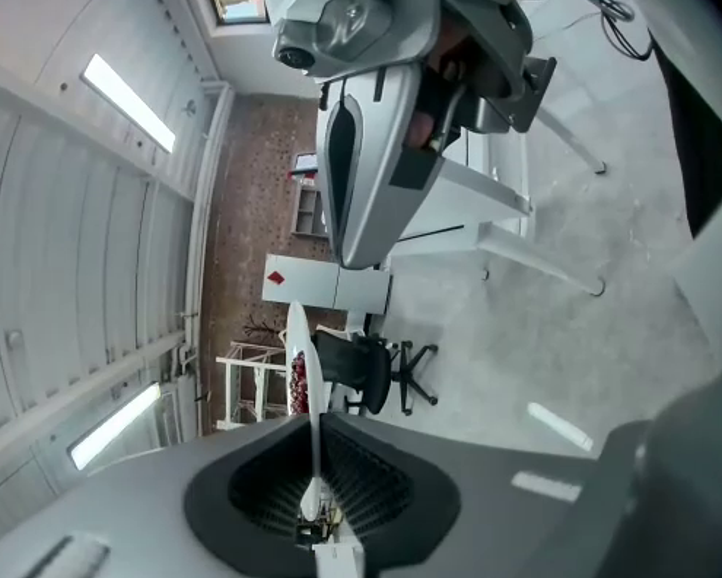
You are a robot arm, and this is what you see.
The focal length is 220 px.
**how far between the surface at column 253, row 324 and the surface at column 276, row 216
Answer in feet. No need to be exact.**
~5 feet

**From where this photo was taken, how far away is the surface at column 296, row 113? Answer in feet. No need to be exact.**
~10 feet

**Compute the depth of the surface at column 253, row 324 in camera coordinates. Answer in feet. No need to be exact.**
~9 feet

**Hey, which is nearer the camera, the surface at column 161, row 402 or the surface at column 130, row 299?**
the surface at column 130, row 299

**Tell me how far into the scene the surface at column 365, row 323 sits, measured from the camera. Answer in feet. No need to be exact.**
~10 feet

